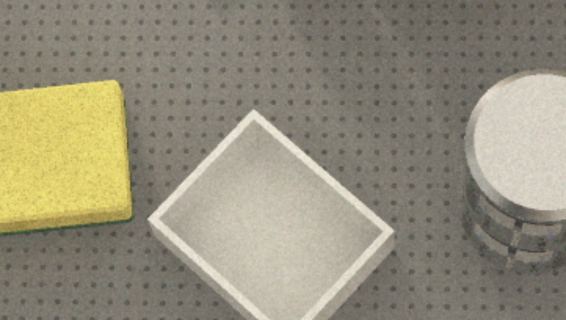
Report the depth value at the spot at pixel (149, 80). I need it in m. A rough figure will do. 1.03m
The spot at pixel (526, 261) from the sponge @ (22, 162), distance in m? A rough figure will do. 0.26m
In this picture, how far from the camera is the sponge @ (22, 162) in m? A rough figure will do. 0.99m
